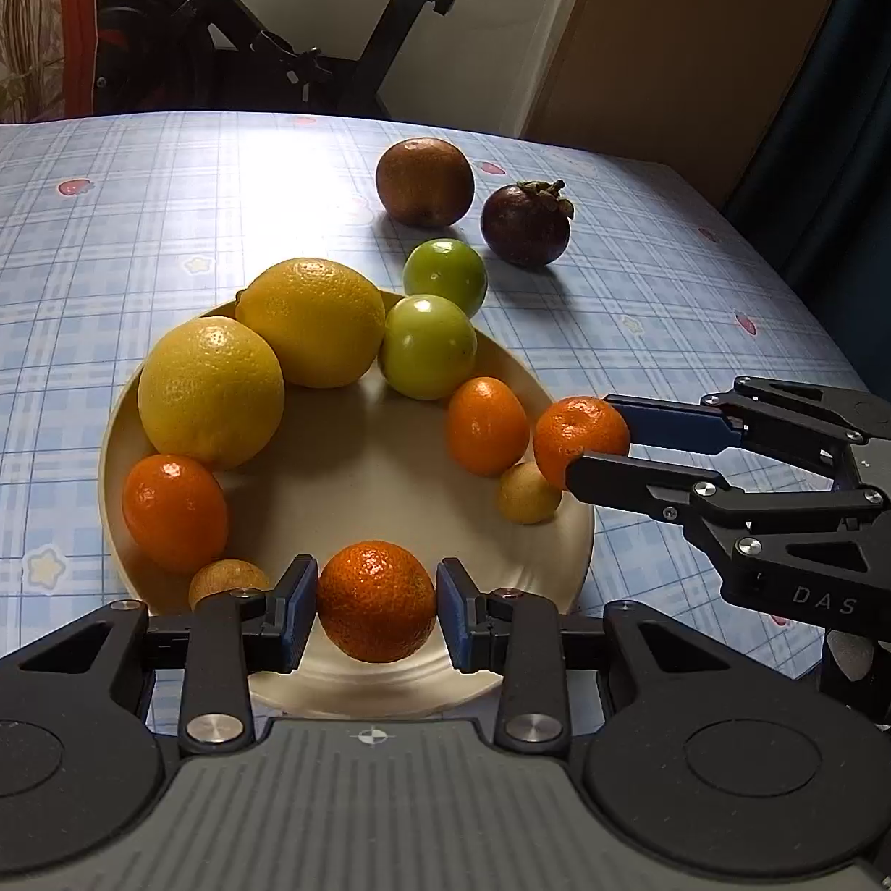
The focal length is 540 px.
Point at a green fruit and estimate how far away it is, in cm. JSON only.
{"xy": [429, 347], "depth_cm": 22.3}
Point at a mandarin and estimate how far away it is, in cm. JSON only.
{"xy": [376, 602], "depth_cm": 13.9}
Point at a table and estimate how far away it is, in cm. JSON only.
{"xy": [24, 255], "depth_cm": 27.1}
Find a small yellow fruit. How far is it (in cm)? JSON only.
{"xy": [527, 493], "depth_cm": 21.0}
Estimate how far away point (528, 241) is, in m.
0.319
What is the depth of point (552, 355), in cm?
30.3
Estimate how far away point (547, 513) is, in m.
0.213
